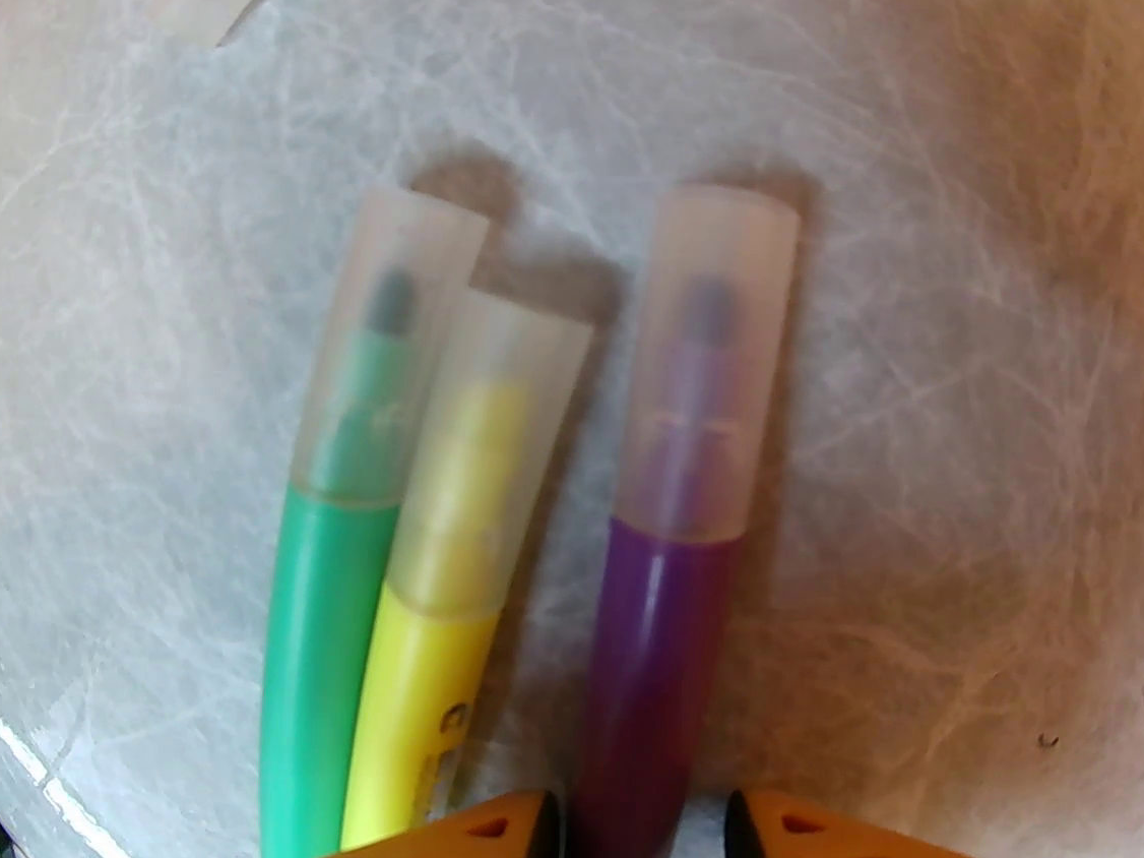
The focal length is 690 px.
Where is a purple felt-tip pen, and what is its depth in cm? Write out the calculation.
Position in the image: (725, 244)
Opposite edges: (607, 557), (731, 577)
Apparent size = sqrt((731 - 607)**2 + (577 - 557)**2) = 126 px
True size ~ 1.4 cm
Distance from the camera = focal length * true size / apparent size = 690 * 1.4 / 126 = 7.7 cm
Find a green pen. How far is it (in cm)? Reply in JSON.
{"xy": [414, 248], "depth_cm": 7.2}
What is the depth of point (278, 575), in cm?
7.7
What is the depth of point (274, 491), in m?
0.087
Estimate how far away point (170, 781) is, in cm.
10.4
